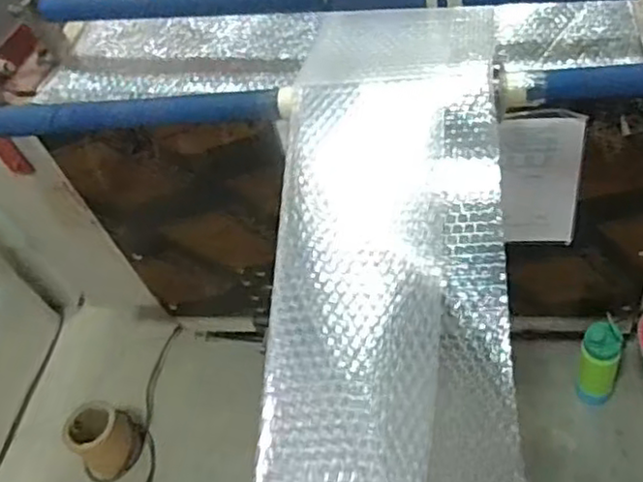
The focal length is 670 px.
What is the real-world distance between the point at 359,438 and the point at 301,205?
240 millimetres

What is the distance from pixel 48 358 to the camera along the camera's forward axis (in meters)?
1.655

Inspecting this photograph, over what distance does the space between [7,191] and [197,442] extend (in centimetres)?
65.3

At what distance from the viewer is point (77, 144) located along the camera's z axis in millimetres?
1073

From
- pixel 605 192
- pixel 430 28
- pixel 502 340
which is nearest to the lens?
pixel 502 340

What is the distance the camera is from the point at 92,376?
161.0 cm

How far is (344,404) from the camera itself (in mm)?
566

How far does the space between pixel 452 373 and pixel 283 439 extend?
0.175m

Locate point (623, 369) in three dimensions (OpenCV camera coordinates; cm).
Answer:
(61.4, 26.0, 128.9)

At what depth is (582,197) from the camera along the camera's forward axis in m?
0.961

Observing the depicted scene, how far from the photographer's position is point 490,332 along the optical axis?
649 millimetres

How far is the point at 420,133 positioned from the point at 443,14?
0.736ft

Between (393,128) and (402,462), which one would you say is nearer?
(402,462)

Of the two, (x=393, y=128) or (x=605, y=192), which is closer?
(x=393, y=128)

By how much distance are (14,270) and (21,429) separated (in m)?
0.340

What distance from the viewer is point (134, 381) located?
1584 millimetres

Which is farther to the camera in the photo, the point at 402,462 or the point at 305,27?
the point at 305,27

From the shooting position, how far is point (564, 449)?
50.20 inches

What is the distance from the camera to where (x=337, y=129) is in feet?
2.362

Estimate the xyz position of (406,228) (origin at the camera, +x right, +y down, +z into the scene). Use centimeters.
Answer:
(8.7, -1.3, 64.7)

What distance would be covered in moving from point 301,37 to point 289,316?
0.504 m

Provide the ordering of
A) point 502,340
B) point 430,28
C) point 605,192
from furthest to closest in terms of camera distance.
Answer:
1. point 605,192
2. point 430,28
3. point 502,340

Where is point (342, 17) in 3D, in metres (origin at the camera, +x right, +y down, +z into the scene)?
(0.032, -0.297, 0.873)
